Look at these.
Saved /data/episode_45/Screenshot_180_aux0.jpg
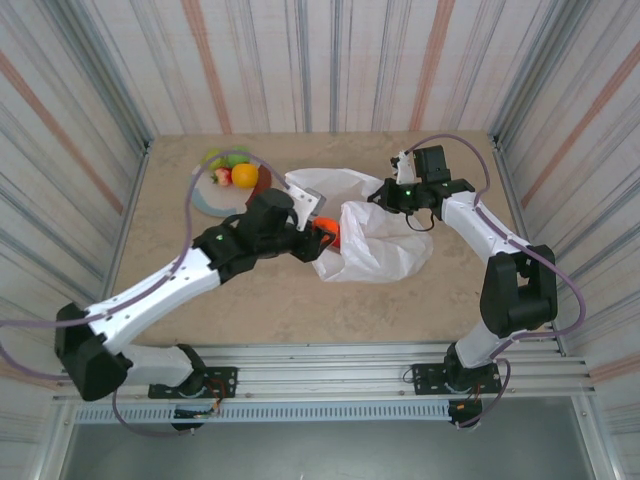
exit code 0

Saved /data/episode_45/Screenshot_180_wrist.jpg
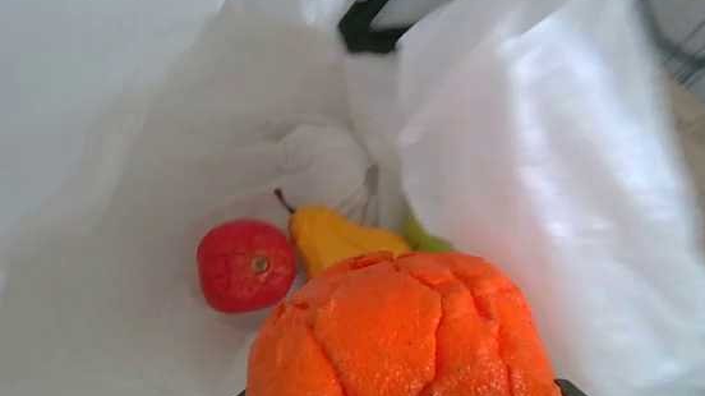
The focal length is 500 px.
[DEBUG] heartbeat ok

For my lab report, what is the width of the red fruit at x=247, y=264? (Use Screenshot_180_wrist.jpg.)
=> 5.5 centimeters
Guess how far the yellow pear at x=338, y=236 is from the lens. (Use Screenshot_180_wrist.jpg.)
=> 30.8 centimeters
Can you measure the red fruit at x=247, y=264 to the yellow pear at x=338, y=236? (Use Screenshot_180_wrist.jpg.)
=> 5.7 centimeters
